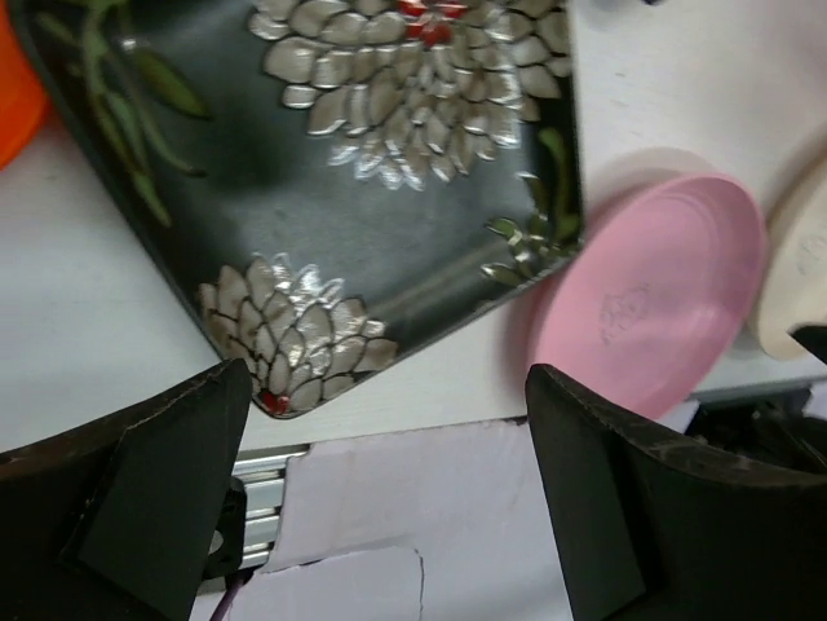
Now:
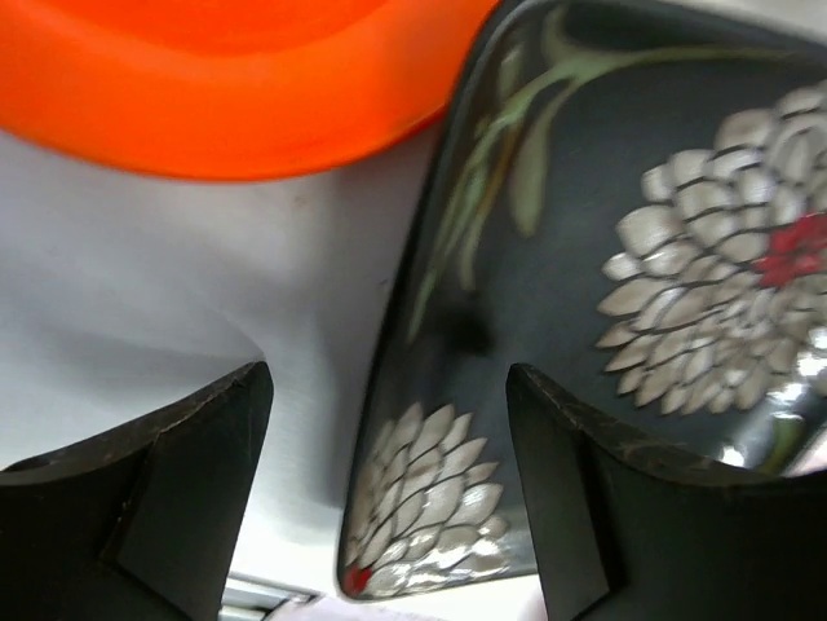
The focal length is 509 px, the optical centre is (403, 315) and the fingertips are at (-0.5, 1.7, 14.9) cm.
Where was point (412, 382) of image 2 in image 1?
[207, 252]
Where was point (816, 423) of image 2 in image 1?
[567, 124]
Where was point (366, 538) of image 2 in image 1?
[262, 373]
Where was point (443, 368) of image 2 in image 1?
[226, 232]
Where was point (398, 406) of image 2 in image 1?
[210, 273]
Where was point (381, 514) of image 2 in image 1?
[265, 353]
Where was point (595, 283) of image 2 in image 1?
[289, 117]
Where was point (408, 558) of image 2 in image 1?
[315, 376]
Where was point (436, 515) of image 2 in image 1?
[318, 339]
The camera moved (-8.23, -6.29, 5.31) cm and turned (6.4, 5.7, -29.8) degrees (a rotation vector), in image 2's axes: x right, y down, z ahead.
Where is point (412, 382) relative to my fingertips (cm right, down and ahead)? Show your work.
In image 1: (207, 252)
Lens distortion: small
Without the rotation = (207, 252) rotated by (-6.4, -5.7, 29.8) degrees = (198, 202)
Parallax in x = 198 - 412 = -214 px
Pixels from centre = 198 - 403 = -205 px
Depth = (focal length * move right - pixels from centre * move ahead) / parallax = (509 * (-8.23) - (-205) * 5.31) / (-214) = (-4189.07 - (-1088.55)) / (-214) = -3100.52 / (-214) = 14.5 cm
Right of the camera = (x - centre x) * depth / focal length = (412 - 403) * 14.5 / 509 = 0.3 cm
Down from the camera = (y - centre y) * depth / focal length = (382 - 315) * 14.5 / 509 = 1.9 cm
Offset = (right, down, depth) - fingertips = (0.3, 1.9, 14.5) - (-0.5, 1.7, 14.9) = (0.8, 0.2, -0.4) cm
Is that point where the fingertips would close? yes
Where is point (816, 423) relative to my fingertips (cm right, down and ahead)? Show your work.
In image 1: (567, 124)
Lens distortion: small
Without the rotation = (567, 124) rotated by (-6.4, -5.7, 29.8) degrees = (566, 276)
Parallax in x = 566 - 816 = -250 px
Pixels from centre = 566 - 403 = 163 px
Depth = (focal length * move right - pixels from centre * move ahead) / parallax = (509 * (-8.23) - 163 * 5.31) / (-250) = (-4189.07 - 865.53) / (-250) = -5054.6 / (-250) = 20.2 cm
Right of the camera: about 16.6 cm
Down from the camera: about 4.4 cm
Offset = (right, down, depth) - fingertips = (16.6, 4.4, 20.2) - (-0.5, 1.7, 14.9) = (17.1, 2.7, 5.3) cm
Is that point where the fingertips would close? no
